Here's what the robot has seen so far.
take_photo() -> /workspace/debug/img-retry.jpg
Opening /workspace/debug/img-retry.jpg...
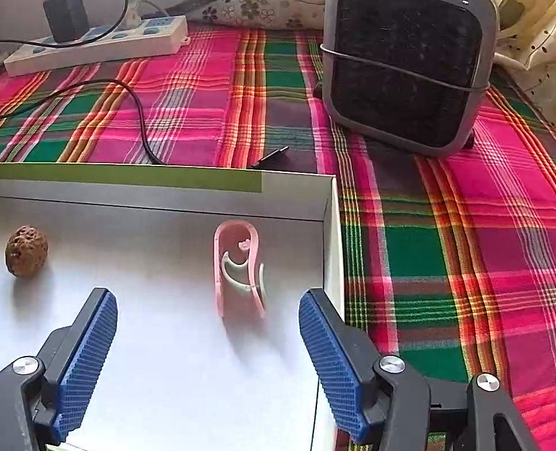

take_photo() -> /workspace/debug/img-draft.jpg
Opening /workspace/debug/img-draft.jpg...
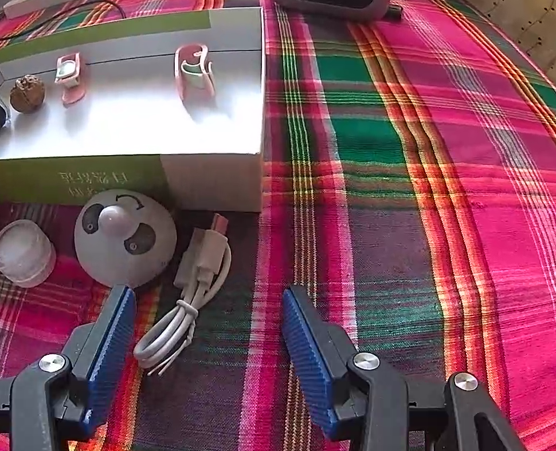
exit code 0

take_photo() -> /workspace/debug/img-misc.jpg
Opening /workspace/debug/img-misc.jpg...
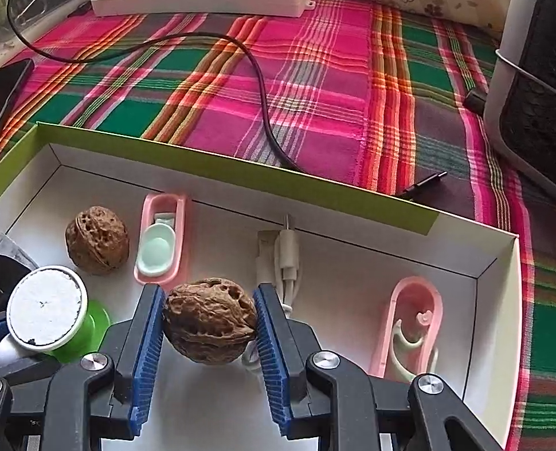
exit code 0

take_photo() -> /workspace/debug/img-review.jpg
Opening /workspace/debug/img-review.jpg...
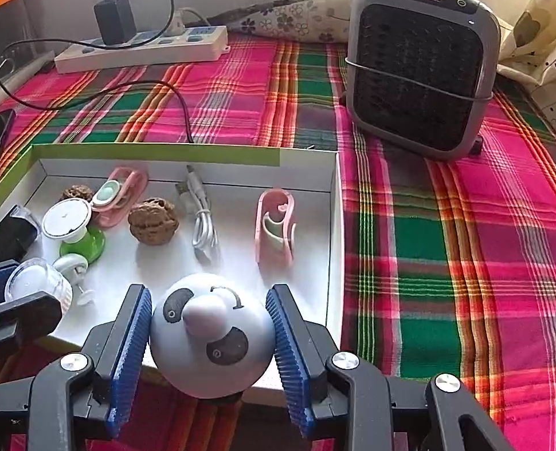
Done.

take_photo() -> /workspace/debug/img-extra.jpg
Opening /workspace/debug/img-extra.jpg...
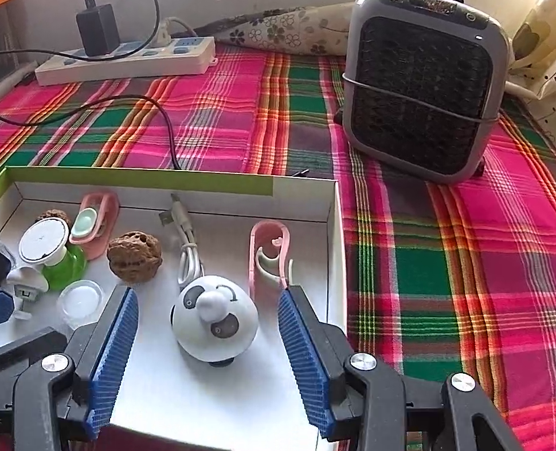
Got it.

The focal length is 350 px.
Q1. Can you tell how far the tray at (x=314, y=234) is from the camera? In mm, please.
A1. 217

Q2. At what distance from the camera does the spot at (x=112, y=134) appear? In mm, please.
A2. 290

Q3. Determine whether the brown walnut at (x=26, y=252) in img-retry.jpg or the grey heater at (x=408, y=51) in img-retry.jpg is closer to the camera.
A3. brown walnut

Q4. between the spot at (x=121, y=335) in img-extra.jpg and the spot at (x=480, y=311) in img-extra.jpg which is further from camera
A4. spot at (x=480, y=311) in img-extra.jpg

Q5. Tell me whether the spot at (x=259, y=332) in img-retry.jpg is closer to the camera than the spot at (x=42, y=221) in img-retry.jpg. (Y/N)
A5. Y

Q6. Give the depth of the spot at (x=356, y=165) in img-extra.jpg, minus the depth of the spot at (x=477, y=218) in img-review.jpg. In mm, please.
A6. 38

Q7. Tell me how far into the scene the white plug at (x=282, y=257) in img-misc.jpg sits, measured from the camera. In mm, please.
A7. 135

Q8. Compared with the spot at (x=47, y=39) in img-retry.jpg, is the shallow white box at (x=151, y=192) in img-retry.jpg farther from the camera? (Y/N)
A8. N

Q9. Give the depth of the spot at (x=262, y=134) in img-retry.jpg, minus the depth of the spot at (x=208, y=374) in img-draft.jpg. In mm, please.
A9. 140

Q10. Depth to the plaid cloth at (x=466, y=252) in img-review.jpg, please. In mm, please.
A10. 212

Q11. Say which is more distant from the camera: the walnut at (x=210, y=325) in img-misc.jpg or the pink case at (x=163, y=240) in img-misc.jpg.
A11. pink case

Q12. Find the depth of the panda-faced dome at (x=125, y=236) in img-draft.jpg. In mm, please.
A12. 122

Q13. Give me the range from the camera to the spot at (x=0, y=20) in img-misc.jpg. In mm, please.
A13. 311

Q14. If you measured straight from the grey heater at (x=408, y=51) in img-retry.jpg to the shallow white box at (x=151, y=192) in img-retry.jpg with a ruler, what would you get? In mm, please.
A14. 179

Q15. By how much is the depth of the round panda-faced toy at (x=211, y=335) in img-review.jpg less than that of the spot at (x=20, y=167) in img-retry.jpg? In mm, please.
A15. 80

